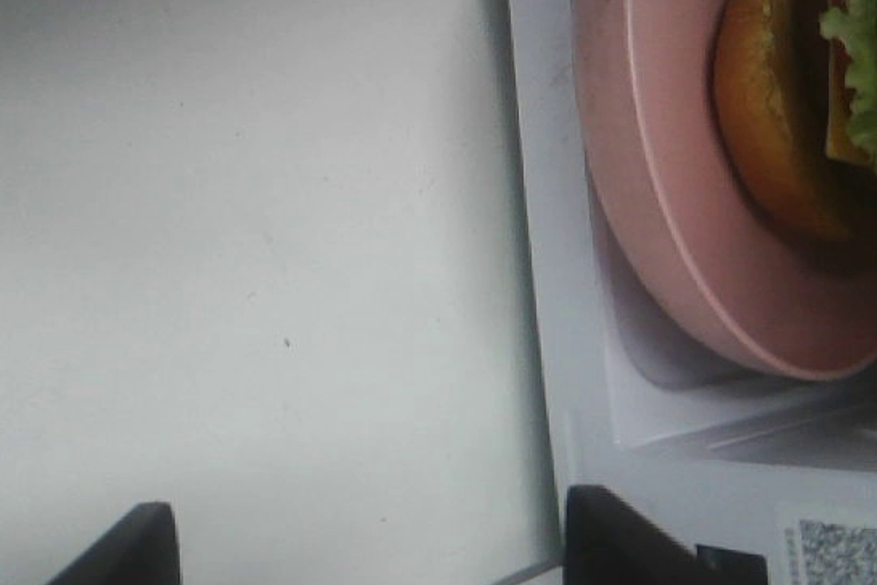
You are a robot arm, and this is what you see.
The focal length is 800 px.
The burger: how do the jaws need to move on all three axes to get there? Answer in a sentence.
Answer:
To land the fingertips on the burger, translate the gripper 6.0 inches to the right, 2.7 inches up and 7.5 inches forward.
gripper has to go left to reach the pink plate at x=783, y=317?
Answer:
no
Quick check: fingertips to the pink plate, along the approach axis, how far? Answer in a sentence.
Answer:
The forward distance from the fingertips along the gripper's axis to the pink plate is 6.1 inches.
